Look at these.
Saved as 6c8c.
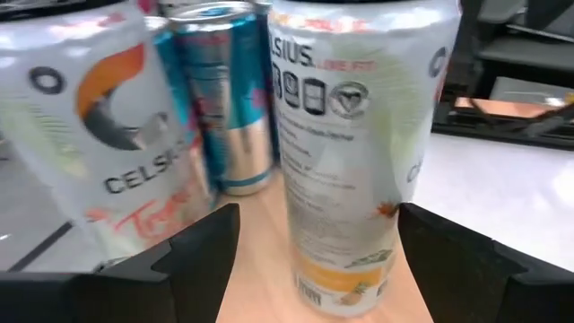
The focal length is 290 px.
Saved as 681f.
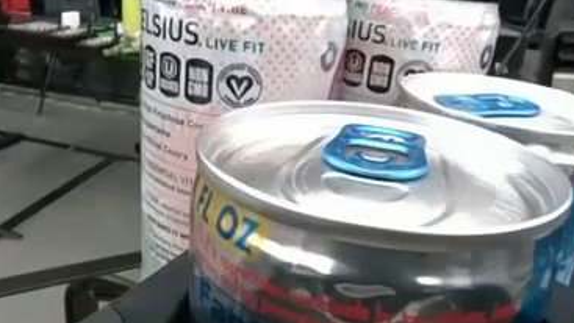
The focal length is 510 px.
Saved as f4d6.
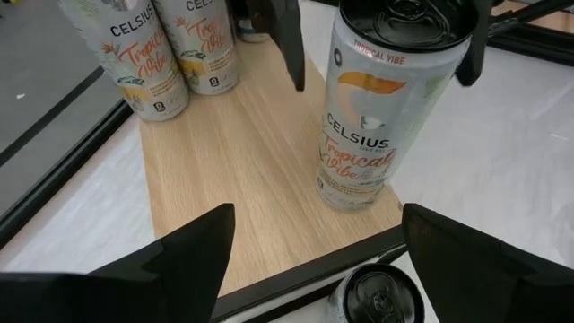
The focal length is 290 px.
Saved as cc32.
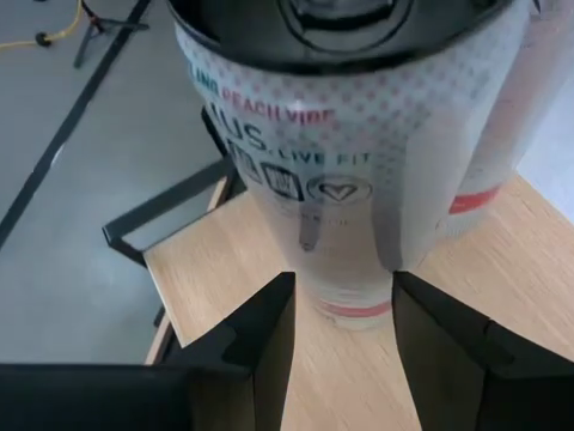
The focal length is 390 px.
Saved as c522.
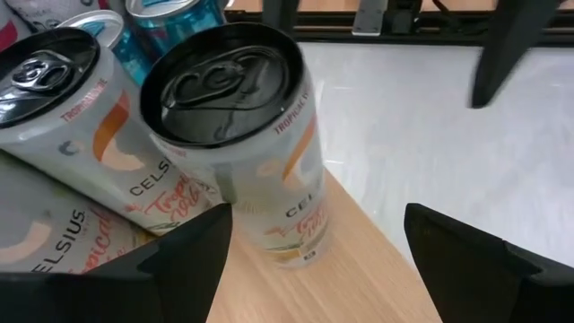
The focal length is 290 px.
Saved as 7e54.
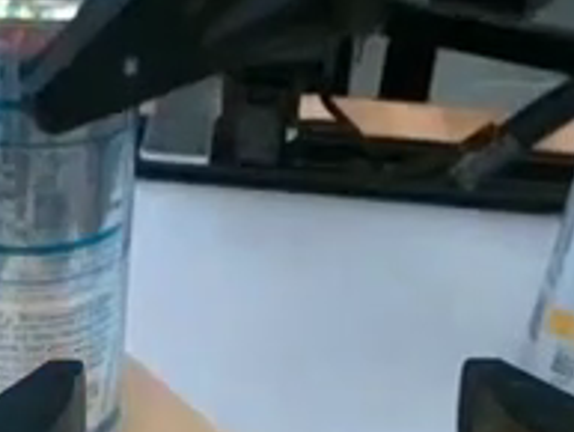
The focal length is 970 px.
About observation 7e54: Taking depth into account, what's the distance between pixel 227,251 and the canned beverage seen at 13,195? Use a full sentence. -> Pixel 227,251 and the canned beverage seen at 13,195 are 42.9 cm apart.
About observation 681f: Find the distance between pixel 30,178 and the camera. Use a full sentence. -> The distance between the lens and pixel 30,178 is 240.0 cm.
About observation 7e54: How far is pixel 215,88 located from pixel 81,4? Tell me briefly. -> Straight-line distance, pixel 215,88 to pixel 81,4: 60.5 cm.
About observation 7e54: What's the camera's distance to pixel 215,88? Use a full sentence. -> Pixel 215,88 is at a depth of 79.0 cm.
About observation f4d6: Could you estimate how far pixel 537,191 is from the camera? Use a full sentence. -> From the lens, pixel 537,191 is about 40.1 cm away.
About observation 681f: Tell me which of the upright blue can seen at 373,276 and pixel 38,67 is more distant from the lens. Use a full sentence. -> Between the upright blue can seen at 373,276 and pixel 38,67, the greater distance from the camera belongs to pixel 38,67.
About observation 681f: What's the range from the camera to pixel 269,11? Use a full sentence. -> Measured from the camera, pixel 269,11 is 11.7 cm away.
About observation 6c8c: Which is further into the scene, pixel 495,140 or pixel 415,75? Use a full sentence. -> Of pixel 495,140 and pixel 415,75, the camera is farther from pixel 495,140.
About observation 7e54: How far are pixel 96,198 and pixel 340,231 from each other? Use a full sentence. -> distance from pixel 96,198 to pixel 340,231 is roughly 46.0 cm
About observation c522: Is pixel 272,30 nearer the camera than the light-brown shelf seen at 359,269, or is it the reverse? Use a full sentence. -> Of pixel 272,30 and the light-brown shelf seen at 359,269, the one in front from the camera's view is pixel 272,30.
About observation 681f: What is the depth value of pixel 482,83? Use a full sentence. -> From where the picture was taken, pixel 482,83 is about 13.7 cm away.
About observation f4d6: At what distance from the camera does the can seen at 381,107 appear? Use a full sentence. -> The depth of the can seen at 381,107 is 12.3 cm.
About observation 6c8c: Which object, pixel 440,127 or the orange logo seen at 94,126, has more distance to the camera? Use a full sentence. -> Checking pixel 440,127 against the orange logo seen at 94,126, the farther from the camera turns out to be pixel 440,127.
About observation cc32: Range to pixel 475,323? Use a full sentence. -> Relative to the camera, pixel 475,323 sits at a depth of 7.1 cm.
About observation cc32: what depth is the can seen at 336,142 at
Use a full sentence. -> The camera is separated from the can seen at 336,142 by 6.7 cm.
